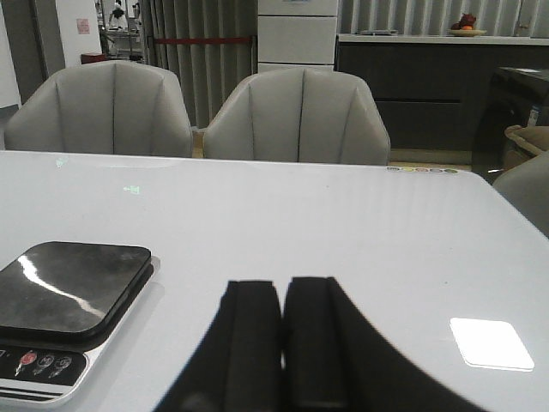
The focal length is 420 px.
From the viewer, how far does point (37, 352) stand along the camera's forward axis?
0.336 m

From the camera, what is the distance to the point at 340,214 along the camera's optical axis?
649 mm

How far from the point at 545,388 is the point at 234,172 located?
0.602 metres

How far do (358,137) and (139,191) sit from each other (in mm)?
579

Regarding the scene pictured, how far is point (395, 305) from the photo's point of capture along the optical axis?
0.440 m

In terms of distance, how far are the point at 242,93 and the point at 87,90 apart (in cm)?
43.2

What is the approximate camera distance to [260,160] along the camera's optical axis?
1170 millimetres

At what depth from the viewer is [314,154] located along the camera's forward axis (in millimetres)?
1157

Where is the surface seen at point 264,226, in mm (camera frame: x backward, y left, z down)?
(-608, 11, 44)

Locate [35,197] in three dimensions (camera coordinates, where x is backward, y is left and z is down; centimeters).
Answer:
(-69.5, 38.6, 0.3)

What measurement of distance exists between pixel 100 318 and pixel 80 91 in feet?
3.235

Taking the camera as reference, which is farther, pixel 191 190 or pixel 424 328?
pixel 191 190

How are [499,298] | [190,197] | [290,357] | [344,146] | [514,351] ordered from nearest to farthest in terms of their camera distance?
[290,357], [514,351], [499,298], [190,197], [344,146]

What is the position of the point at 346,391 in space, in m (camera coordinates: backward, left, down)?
(-0.084, -0.015, 0.039)

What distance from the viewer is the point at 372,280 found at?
0.482 metres

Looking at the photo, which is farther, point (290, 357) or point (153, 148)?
point (153, 148)

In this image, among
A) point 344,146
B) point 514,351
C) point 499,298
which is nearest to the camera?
point 514,351

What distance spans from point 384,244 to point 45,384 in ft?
1.340

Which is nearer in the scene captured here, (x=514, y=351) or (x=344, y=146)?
(x=514, y=351)

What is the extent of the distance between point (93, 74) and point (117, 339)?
994mm

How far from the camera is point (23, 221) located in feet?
2.001

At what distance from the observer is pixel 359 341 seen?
92mm

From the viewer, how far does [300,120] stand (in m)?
1.169
